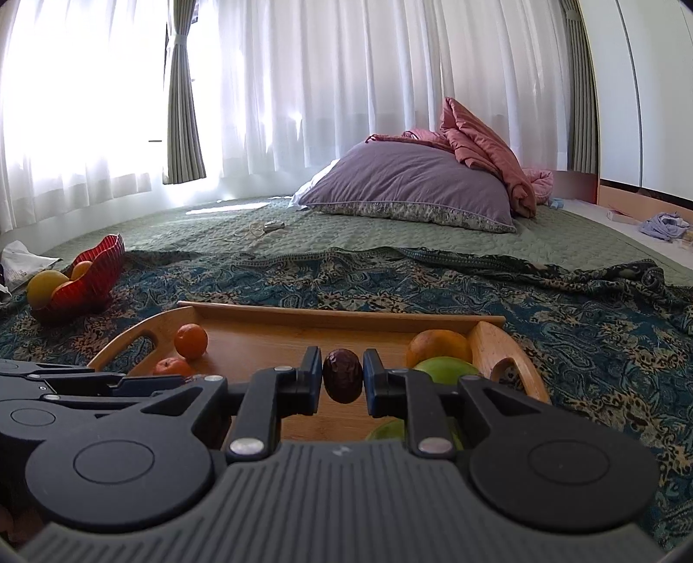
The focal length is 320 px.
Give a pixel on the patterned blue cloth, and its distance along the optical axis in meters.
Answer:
(563, 329), 0.291 meters

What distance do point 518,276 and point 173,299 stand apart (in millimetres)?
509

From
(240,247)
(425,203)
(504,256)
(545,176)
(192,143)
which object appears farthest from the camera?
(192,143)

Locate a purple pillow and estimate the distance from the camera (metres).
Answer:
(412, 186), 0.884 metres

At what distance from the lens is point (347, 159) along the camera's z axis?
1051mm

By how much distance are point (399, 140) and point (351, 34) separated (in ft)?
2.65

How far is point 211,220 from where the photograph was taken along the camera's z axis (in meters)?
1.12

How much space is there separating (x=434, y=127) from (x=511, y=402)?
1603mm

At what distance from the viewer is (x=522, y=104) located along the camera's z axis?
1.29 m

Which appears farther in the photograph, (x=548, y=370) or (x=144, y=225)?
(x=144, y=225)

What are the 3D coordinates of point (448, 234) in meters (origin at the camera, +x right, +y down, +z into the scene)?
(0.255, -0.102, 0.753)

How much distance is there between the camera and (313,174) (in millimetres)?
1643

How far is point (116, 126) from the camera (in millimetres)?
1140

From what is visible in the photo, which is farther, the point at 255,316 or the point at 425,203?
the point at 425,203

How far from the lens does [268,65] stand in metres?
1.43

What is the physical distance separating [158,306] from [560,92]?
1.92 m

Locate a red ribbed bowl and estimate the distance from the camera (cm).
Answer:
[98, 271], 36.9 cm

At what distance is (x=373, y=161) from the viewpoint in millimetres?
984

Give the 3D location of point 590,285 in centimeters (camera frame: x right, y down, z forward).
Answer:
(36.5, 1.3, 37.6)

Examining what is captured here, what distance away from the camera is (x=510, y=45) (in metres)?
1.18
